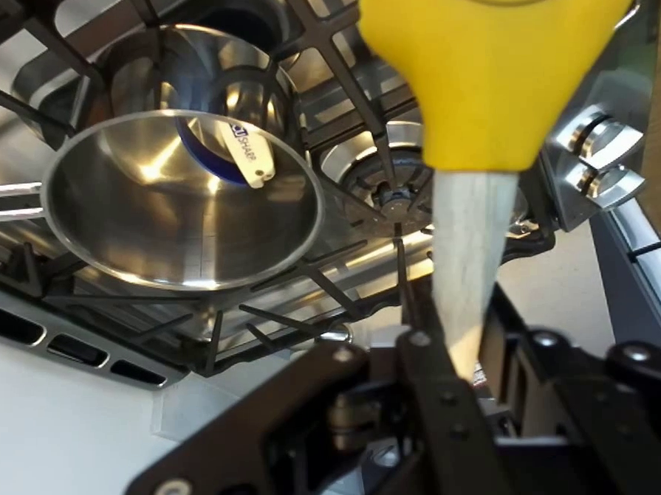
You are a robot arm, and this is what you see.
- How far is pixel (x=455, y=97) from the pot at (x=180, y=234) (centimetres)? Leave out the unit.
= 34.5
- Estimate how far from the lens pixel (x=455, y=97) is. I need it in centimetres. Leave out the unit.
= 12.4
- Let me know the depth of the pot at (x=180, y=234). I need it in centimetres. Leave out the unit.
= 43.5
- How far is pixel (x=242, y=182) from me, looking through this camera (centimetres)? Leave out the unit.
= 44.3
